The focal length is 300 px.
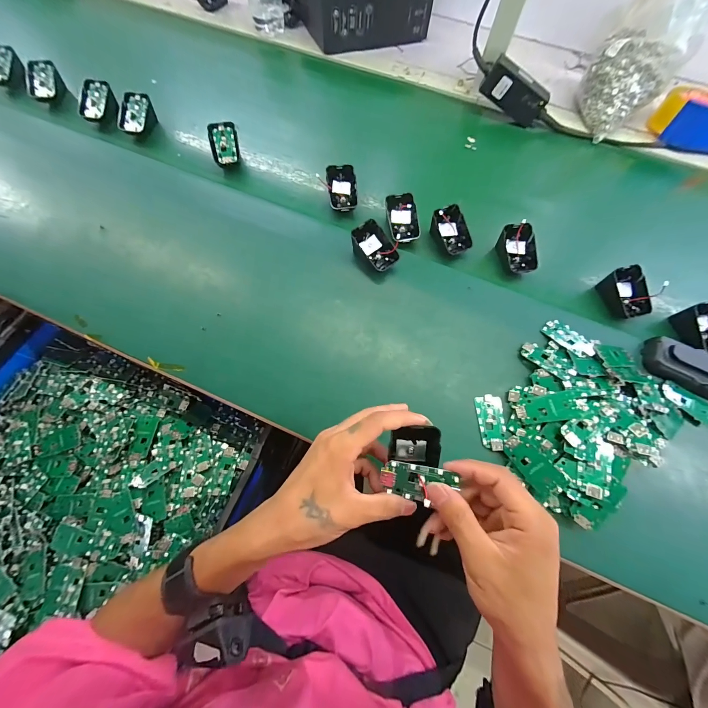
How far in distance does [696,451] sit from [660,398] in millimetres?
89

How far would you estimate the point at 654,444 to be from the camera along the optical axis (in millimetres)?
333

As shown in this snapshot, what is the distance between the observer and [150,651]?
0.25m

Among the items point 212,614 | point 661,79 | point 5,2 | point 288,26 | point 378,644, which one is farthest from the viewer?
point 5,2

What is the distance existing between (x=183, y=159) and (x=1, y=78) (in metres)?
0.40

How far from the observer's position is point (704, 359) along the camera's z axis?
14.75 inches

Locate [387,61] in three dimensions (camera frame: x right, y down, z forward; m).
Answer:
(0.069, -0.605, 0.622)

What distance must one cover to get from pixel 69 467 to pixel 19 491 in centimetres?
6.5

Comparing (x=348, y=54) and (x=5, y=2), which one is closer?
(x=348, y=54)

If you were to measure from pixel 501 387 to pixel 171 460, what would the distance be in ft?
1.52

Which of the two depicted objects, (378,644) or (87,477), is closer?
(378,644)

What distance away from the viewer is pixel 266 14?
2.073ft

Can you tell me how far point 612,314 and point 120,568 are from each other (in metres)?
0.75

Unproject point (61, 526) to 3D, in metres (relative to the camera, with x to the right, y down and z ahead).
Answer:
(-0.398, 0.235, 0.409)

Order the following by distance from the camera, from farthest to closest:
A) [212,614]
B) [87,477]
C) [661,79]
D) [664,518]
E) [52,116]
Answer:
[52,116] → [661,79] → [87,477] → [664,518] → [212,614]

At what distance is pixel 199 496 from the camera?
16.51 inches

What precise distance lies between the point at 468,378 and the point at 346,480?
22.1 centimetres

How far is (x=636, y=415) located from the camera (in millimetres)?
341

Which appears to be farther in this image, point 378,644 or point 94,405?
point 94,405

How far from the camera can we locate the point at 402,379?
1.256 feet

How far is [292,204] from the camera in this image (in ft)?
1.59

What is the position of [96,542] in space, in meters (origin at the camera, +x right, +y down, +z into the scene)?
(-0.335, 0.246, 0.392)

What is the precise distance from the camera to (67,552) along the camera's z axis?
0.40 metres
